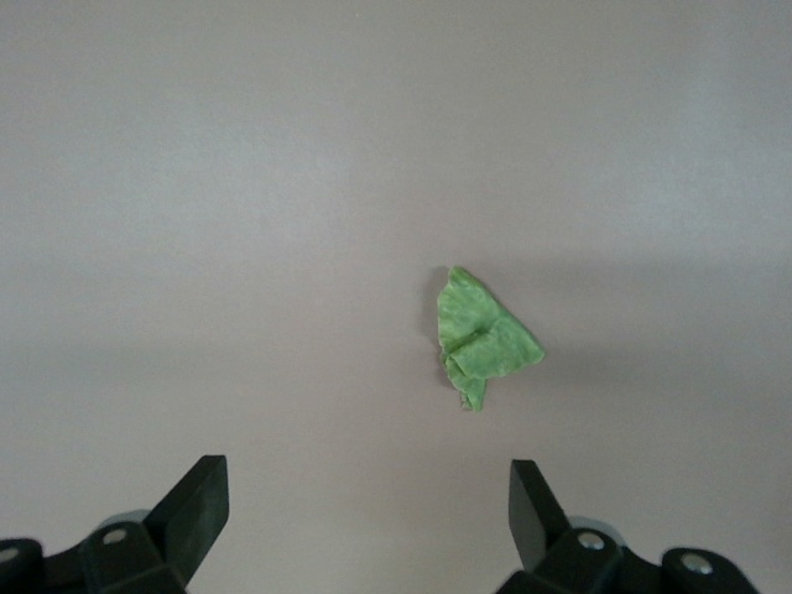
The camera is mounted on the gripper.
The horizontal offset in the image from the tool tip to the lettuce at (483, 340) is 8.8 cm to the right.
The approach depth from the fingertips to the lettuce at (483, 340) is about 29.1 cm.
